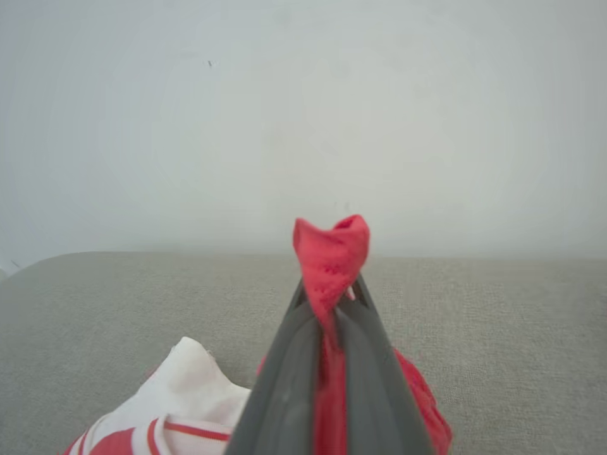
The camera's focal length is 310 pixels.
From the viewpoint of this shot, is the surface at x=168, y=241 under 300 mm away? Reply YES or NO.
NO
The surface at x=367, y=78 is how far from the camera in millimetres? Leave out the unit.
414
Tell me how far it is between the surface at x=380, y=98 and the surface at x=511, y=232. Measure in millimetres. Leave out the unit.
292
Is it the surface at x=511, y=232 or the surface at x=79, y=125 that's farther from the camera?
surface at x=79, y=125
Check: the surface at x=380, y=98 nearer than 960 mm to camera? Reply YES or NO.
YES
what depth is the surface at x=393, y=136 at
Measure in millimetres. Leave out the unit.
440
